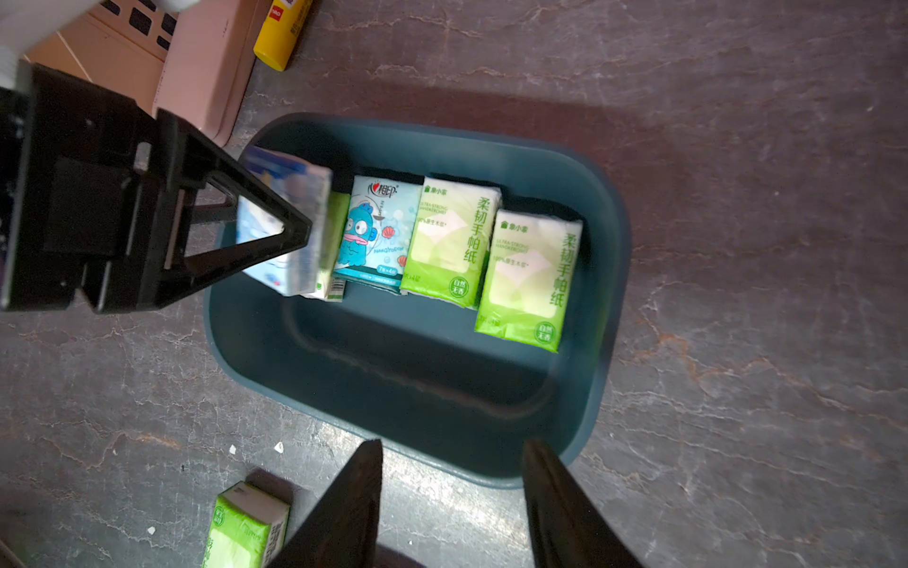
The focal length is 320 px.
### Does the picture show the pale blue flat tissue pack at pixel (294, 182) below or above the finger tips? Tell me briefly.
In the picture, the pale blue flat tissue pack at pixel (294, 182) is above the finger tips.

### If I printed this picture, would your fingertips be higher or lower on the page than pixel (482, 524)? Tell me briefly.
The fingertips are higher in the picture.

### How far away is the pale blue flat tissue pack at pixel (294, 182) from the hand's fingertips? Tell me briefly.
Approximately 18.2 cm.

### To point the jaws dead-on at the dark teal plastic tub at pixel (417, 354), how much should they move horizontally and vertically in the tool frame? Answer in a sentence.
You'd move 2.4 cm left and 6.4 cm down.

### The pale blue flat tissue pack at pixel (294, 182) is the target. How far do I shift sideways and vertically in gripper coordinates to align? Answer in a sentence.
You'd move 10.0 cm left and 4.7 cm up.

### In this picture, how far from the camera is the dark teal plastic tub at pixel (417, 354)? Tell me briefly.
Looks like 23.6 cm.

